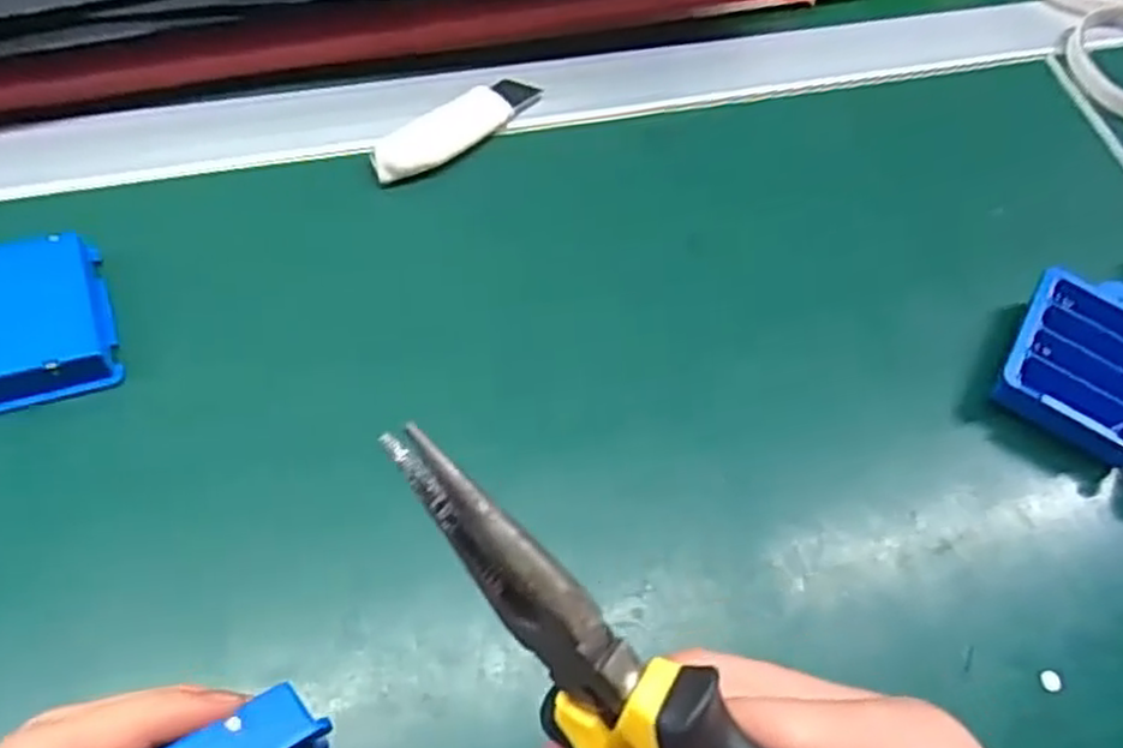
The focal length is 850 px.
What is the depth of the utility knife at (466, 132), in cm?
36.8
